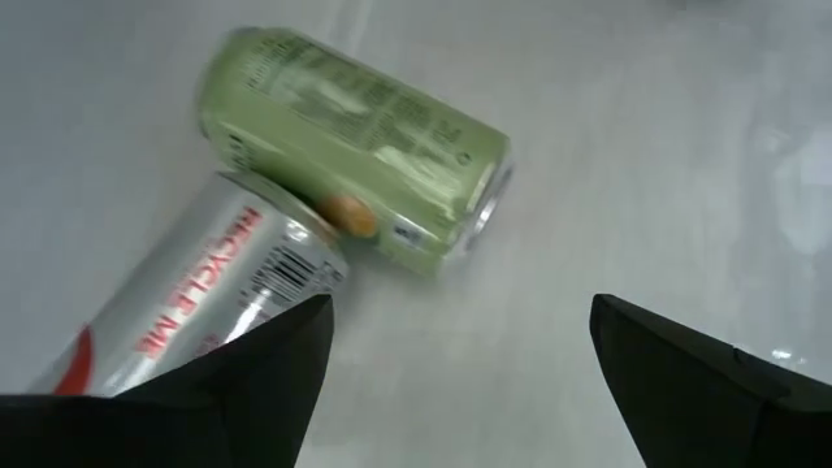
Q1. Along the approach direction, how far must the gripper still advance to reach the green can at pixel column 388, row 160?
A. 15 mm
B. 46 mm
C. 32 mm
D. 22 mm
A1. B.

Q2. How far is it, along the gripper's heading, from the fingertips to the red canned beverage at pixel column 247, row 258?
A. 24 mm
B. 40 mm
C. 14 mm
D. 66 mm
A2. A.

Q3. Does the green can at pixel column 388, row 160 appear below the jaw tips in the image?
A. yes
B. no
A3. B.

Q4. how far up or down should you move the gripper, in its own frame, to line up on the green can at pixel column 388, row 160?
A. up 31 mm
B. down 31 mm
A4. A.

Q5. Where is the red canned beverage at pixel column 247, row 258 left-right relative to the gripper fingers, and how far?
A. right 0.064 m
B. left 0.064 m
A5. B.

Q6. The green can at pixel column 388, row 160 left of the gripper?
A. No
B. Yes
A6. B.

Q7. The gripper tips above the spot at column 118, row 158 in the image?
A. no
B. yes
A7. A.

